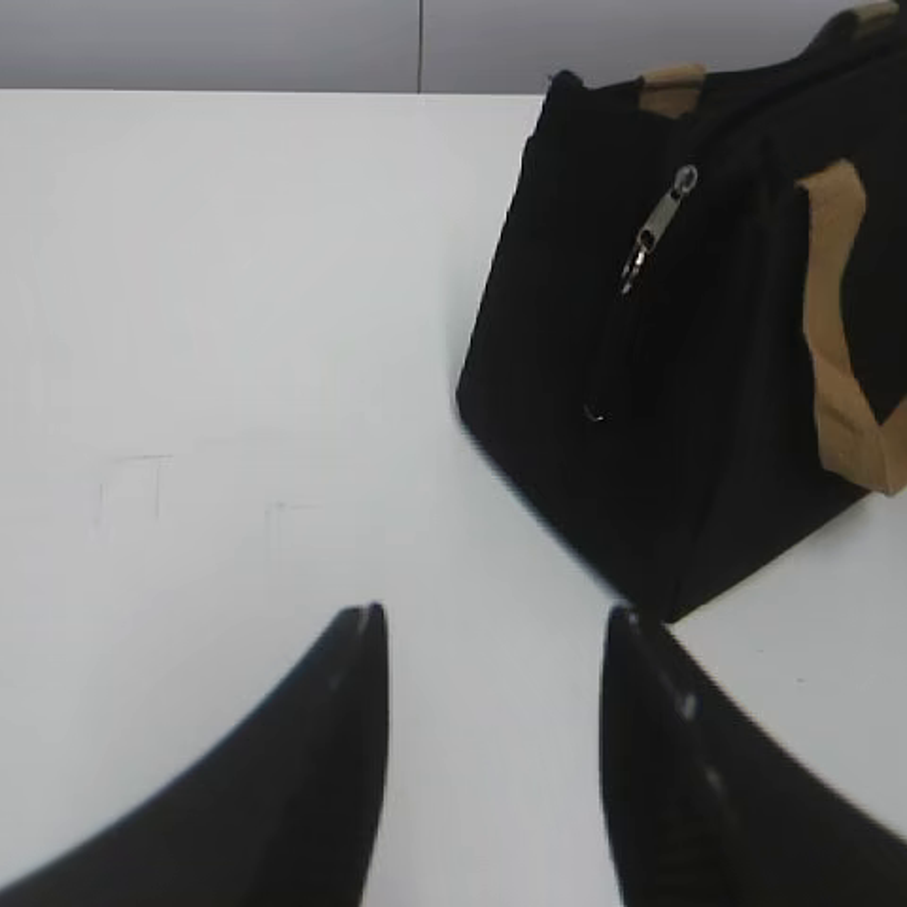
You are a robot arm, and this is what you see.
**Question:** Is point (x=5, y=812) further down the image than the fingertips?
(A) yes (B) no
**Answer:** A

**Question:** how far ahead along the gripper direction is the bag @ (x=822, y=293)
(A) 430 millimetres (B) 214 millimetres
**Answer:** B

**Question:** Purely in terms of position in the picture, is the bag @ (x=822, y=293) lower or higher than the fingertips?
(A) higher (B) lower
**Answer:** A

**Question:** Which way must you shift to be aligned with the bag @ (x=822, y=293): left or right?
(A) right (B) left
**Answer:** A

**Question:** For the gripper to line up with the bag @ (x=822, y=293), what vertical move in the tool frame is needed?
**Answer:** 4 millimetres up

